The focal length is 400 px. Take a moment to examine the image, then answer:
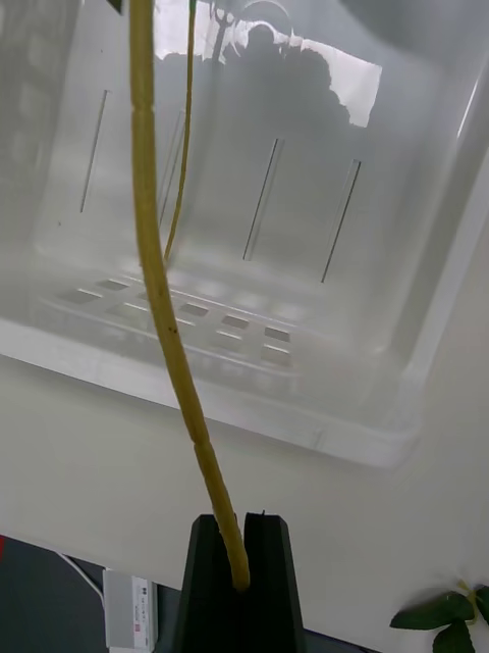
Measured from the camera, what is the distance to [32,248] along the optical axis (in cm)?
24.9

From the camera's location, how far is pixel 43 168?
0.244 metres

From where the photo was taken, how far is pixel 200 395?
0.503ft

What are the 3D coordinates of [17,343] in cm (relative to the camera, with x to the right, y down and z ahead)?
(-8.8, 0.7, 15.6)

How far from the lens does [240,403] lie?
0.499ft

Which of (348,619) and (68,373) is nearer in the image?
(68,373)

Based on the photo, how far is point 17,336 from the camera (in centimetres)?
15.5

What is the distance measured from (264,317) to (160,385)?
0.365ft

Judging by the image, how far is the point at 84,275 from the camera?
0.241 m

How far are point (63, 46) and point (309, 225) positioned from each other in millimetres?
177

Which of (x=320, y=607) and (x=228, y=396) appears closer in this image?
(x=228, y=396)

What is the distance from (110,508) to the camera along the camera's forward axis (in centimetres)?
29.9

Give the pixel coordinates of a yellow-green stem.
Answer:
(164,306)

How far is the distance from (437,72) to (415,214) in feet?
0.259

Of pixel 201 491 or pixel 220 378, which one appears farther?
pixel 201 491

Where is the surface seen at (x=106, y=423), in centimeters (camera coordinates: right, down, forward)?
(-9.8, 7.0, 28.7)

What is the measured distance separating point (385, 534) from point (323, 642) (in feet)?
0.355

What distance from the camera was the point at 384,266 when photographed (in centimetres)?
24.4
